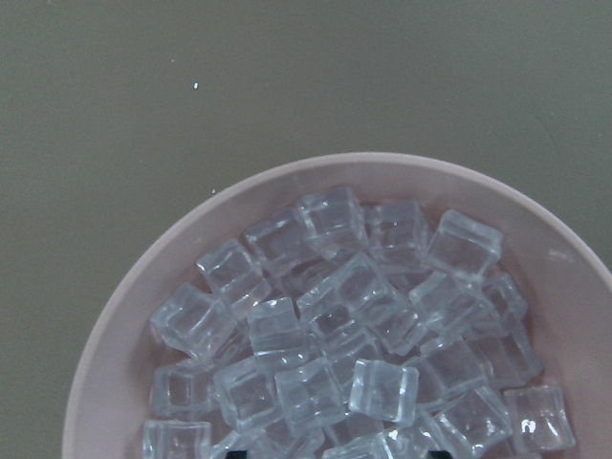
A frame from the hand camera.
The picture puts the ice @ (344, 335) at a depth of 7.5 in.
Comparing point (562, 418) and point (492, 115), the smaller distance from the camera belongs to point (562, 418).
Of the pair point (143, 284) and point (312, 141), the one farther out is point (312, 141).
Of point (5, 180) and point (390, 176), the one with the larger depth is point (5, 180).
The z-distance from the camera to point (225, 72) is 9.9 in.
Taking depth into account, the ice @ (344, 335) and point (312, 141) are 4.4 in apart.
